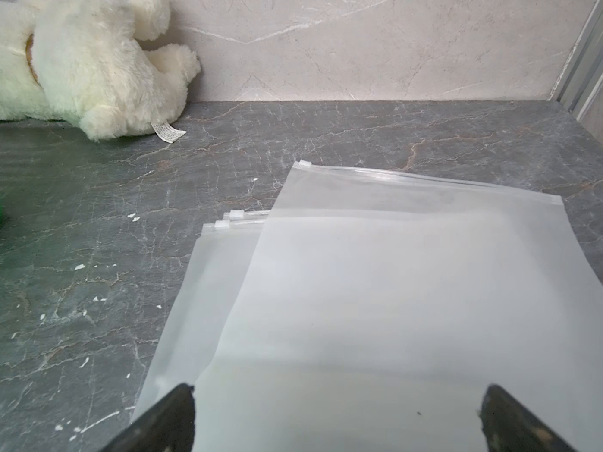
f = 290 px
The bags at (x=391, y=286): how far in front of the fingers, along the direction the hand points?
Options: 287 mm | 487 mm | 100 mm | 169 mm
100 mm
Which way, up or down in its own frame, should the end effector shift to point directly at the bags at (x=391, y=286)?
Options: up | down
down
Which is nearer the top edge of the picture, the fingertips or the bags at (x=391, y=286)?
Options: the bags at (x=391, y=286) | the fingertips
the bags at (x=391, y=286)
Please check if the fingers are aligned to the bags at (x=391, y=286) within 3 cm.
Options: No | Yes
No
